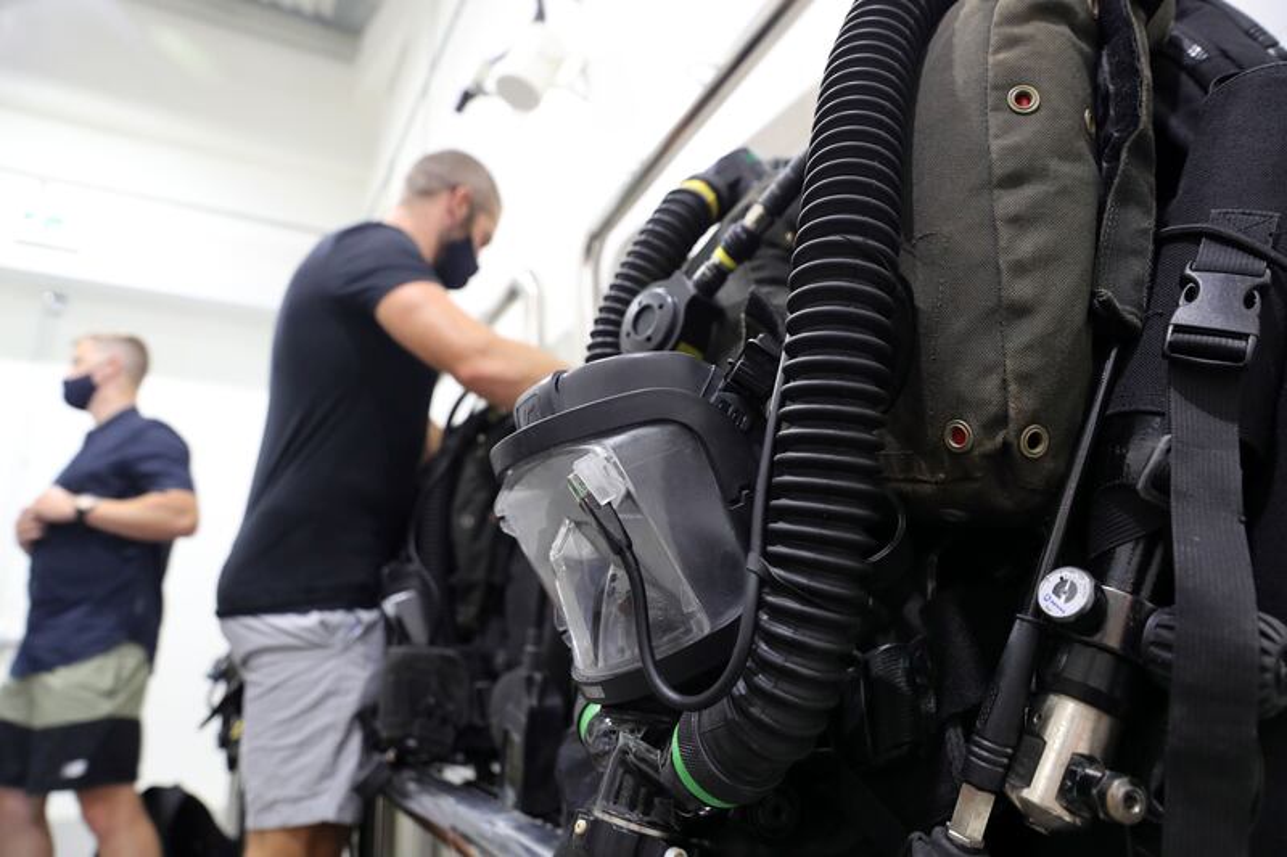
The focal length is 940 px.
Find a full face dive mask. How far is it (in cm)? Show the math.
Pixel: (641, 500)
Endpoints: (612, 359), (647, 690)
Size in the image = sqrt((647 - 612)^2 + (690 - 359)^2) = 333 px
Real size ≈ 21.6 cm
Distance = focal length * real size / size in the image = 940 * 21.6 / 333 = 61.0 cm
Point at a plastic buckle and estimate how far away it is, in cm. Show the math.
Pixel: (1215, 319)
Endpoints: (1188, 362), (1244, 274)
Size in the image = sqrt((1244 - 1188)^2 + (362 - 274)^2) = 104 px
Real size ≈ 5.8 cm
Distance = focal length * real size / size in the image = 940 * 5.8 / 104 = 52.4 cm
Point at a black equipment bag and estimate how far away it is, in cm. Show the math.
Pixel: (459, 610)
Endpoints: (449, 758), (462, 397)
Size in the image = sqrt((462 - 449)^2 + (758 - 397)^2) = 361 px
Real size ≈ 49.2 cm
Distance = focal length * real size / size in the image = 940 * 49.2 / 361 = 128.1 cm
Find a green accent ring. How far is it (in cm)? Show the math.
Pixel: (690, 780)
Endpoints: (671, 733), (715, 807)
Size in the image = sqrt((715 - 671)^2 + (807 - 733)^2) = 86 px
Real size ≈ 5.2 cm
Distance = focal length * real size / size in the image = 940 * 5.2 / 86 = 56.8 cm
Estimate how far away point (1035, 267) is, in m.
0.56
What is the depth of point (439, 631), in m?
1.29
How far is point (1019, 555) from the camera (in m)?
0.64
